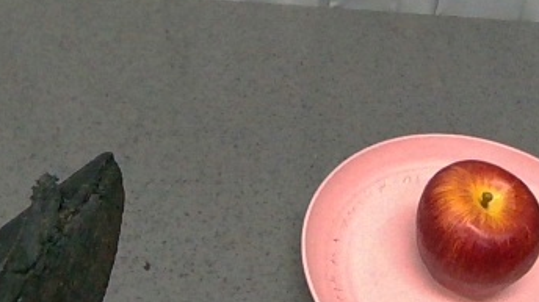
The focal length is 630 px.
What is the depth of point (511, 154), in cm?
49.7
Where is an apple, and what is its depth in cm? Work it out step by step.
Pixel: (480, 218)
Opposite edges: (441, 169), (511, 281)
Apparent size = √((511 - 441)² + (281 - 169)²) = 132 px
True size ≈ 7.9 cm
Depth = focal length · true size / apparent size = 630 · 7.9 / 132 = 37.7 cm
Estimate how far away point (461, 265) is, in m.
0.376
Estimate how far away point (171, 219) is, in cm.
45.5
